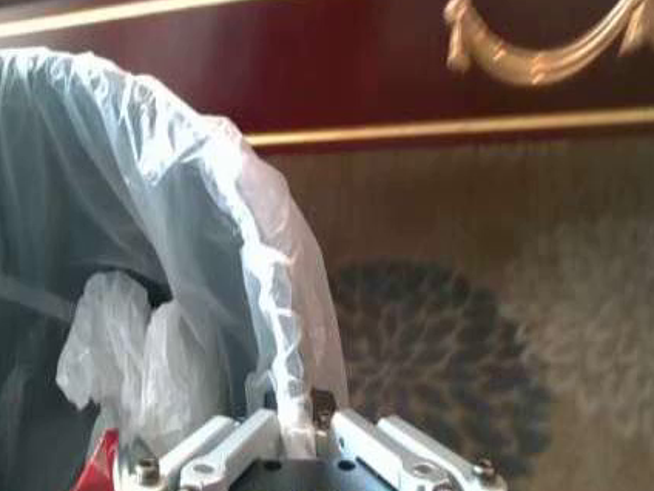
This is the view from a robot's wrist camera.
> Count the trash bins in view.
One trash bin
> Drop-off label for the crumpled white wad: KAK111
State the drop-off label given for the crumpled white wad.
The drop-off label for the crumpled white wad is KAK111.
> what depth is the translucent liner located at column 5, row 198 at
Give it in cm. Write numbers in words.
twenty-three centimetres
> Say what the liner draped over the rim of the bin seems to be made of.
Thin translucent plastic
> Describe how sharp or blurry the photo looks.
The photo looks somewhat soft and blurry.
> Please tell me the depth of the white wad located at column 121, row 346 as seen from the camera. Give it in cm. Write numbers in words.
twenty-six centimetres
> How far does the surface at column 178, row 371 lie from the point of view of this shot in cm? Write numbers in words.
twenty-four centimetres
> Where along the depth axis is the surface at column 31, row 249, counting from the camera in cm? Write numbers in words.
twenty-five centimetres
